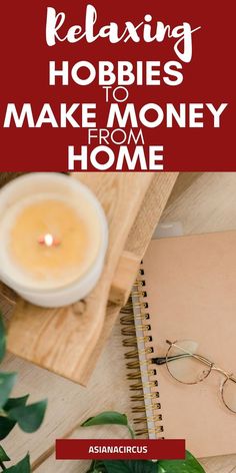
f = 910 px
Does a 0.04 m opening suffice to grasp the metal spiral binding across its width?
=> Yes
